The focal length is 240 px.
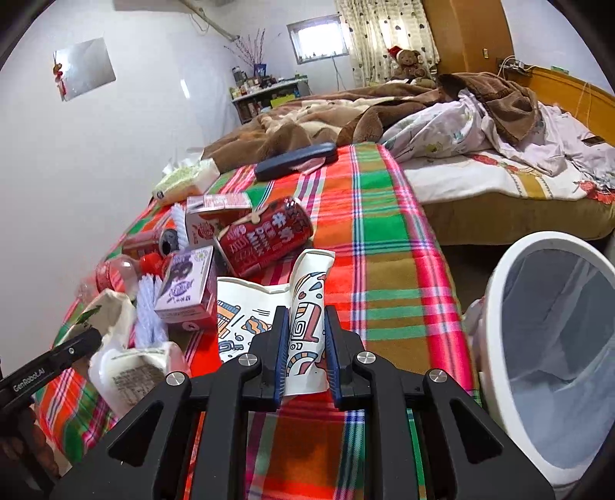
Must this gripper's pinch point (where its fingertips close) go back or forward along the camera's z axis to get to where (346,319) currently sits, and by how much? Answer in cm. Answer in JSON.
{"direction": "forward", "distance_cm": 3.4}

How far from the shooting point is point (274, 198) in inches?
13.09

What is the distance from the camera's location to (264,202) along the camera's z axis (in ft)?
1.09

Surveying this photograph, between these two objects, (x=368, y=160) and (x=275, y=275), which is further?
(x=368, y=160)

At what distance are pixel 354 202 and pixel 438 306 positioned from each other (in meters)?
0.16

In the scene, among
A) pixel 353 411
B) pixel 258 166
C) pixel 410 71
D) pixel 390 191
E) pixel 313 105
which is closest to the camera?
pixel 353 411

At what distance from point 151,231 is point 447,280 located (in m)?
0.33

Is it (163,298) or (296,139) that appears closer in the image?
(163,298)

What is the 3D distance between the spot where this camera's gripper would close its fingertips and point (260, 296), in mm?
31

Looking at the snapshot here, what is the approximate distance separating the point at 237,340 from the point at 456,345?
0.14m

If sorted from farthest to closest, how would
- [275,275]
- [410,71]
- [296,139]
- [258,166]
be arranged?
[410,71], [296,139], [258,166], [275,275]

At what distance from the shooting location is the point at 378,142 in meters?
0.52

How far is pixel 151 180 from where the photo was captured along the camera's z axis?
120.7 cm

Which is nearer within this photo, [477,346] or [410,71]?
[477,346]

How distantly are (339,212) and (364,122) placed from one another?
0.39 m

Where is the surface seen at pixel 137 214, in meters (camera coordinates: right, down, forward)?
(-0.956, -0.240, 1.129)

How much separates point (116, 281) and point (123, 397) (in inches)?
6.77

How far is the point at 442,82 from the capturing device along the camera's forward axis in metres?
0.59

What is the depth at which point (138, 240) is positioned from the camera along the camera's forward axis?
0.26 m

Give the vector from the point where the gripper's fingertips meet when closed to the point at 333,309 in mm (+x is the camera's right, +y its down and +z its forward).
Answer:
(14, -10, -18)

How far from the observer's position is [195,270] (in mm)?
192

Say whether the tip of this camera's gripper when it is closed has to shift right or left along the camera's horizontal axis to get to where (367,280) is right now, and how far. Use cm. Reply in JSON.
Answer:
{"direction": "right", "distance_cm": 5.1}

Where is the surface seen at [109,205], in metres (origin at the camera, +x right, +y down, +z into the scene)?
(-1.027, -0.263, 0.939)

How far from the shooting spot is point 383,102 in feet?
1.99

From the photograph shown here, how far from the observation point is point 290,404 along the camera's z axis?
0.13 m

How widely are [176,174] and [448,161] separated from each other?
2.208 feet

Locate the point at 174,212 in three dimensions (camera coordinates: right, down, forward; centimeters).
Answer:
(-18.0, -6.1, 29.9)
